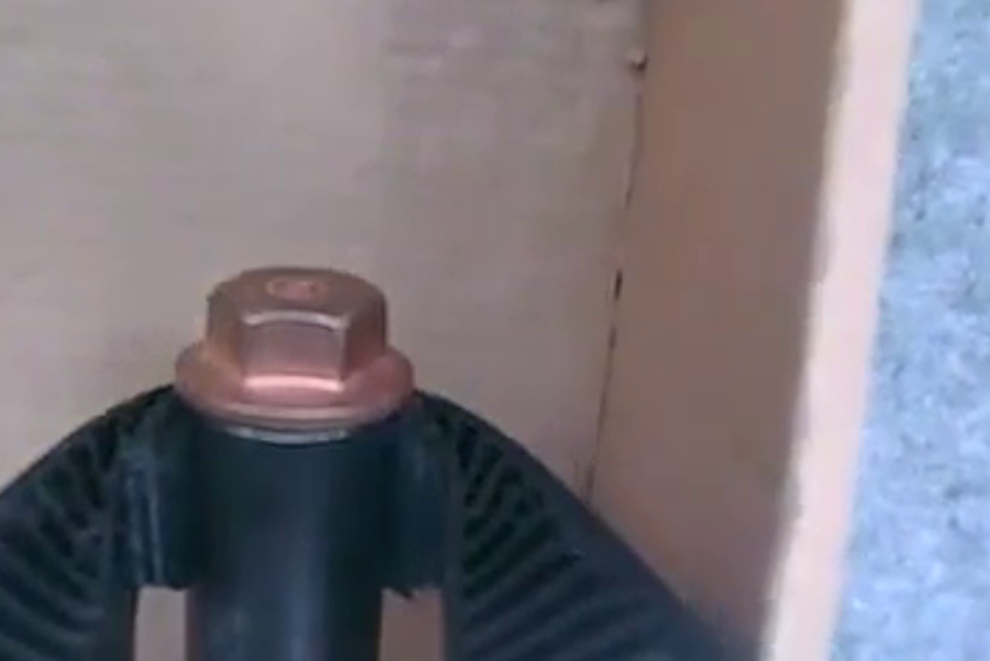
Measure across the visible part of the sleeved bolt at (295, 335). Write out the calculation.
Physical size ≈ 1.5 cm
Edges: (295, 269), (295, 422)
Apparent size = 422 - 269 = 153 px
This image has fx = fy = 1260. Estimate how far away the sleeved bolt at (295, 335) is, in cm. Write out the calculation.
Distance = focal length * physical size / apparent size = 1260 * 1.5 / 153 = 12.4 cm
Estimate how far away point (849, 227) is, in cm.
9.1
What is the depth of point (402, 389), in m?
0.12
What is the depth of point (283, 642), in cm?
11.4
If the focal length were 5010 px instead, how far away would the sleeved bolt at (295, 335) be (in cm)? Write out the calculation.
Distance = focal length * physical size / apparent size = 5010 * 1.5 / 153 = 49.1 cm
